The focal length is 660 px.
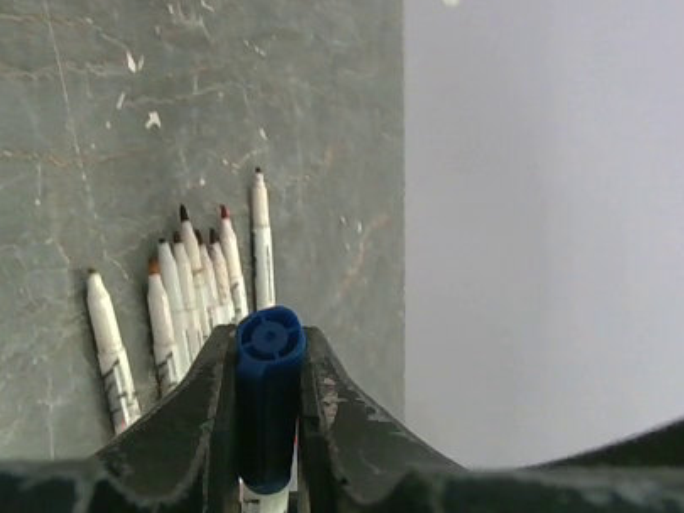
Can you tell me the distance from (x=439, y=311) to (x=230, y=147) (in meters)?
0.482

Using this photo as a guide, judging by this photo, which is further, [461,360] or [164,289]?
[461,360]

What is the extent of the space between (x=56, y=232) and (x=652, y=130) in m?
0.651

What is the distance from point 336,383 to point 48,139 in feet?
0.483

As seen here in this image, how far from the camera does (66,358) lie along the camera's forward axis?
0.212 m

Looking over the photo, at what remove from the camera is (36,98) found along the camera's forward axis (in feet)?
0.654

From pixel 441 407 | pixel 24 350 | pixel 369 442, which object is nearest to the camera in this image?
pixel 369 442

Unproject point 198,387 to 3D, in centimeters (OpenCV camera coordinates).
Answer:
(-2.3, 2.1, 10.3)

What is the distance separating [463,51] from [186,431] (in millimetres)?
729

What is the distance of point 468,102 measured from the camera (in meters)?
0.751

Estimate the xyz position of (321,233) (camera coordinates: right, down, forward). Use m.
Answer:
(-0.015, -0.016, 0.469)

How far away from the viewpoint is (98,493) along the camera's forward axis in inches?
1.39

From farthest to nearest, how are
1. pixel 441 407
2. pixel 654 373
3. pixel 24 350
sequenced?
pixel 441 407, pixel 654 373, pixel 24 350

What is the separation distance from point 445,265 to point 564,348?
6.09 inches

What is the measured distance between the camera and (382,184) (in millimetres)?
641

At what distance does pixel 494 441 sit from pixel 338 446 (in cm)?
71.9

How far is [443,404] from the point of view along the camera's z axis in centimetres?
76.9

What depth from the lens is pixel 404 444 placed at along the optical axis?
0.276 feet

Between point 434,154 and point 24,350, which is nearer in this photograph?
point 24,350

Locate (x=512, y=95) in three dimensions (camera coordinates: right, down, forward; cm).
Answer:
(18.5, -17.7, 73.9)

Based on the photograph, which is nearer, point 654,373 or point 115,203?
point 115,203

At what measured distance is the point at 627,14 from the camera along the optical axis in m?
0.704

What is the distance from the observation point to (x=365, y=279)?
1.914ft
